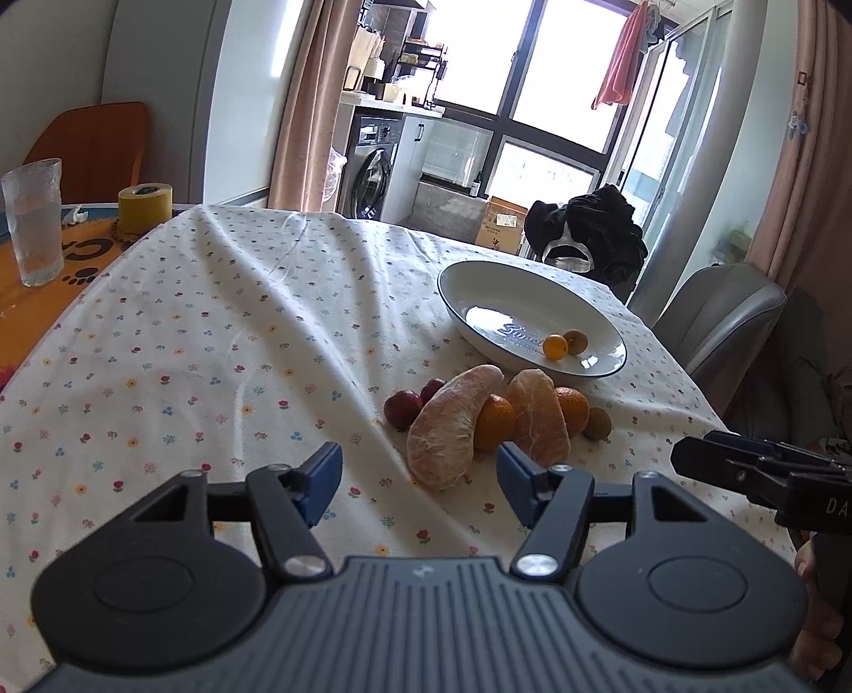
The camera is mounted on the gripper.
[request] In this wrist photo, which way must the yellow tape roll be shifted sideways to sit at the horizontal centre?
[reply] right
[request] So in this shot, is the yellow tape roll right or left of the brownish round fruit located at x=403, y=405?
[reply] left
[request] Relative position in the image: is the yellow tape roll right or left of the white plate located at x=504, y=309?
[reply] left
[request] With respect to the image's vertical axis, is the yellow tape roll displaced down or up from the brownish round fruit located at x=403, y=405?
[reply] up
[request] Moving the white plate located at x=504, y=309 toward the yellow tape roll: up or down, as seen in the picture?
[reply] up
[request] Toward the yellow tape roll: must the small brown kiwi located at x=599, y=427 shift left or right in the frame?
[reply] left
